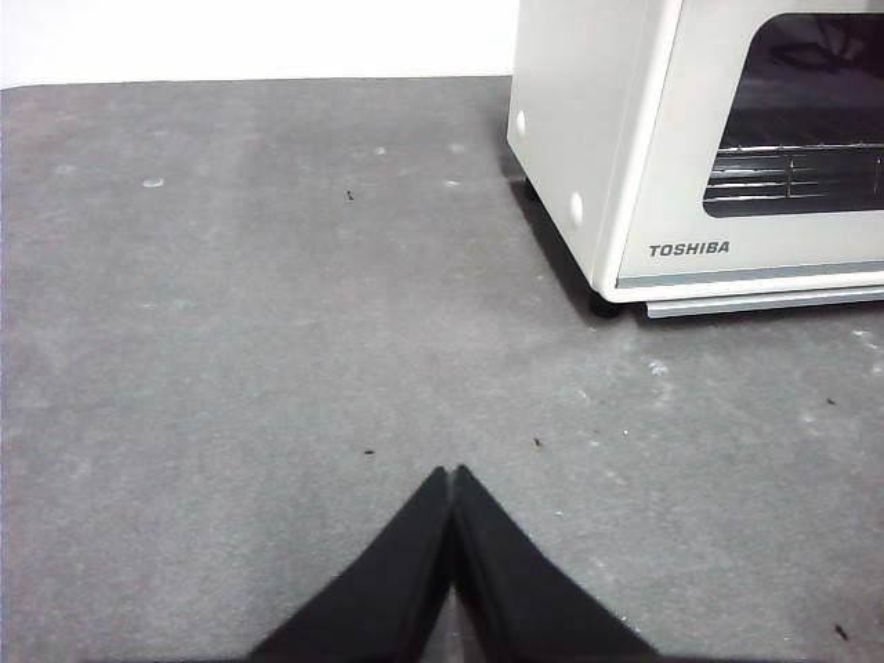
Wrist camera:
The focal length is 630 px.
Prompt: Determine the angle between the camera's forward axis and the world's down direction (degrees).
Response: 52 deg

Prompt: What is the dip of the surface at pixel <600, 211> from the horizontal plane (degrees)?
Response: 89 deg

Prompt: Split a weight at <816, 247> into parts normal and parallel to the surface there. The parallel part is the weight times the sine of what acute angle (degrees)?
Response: 89 deg

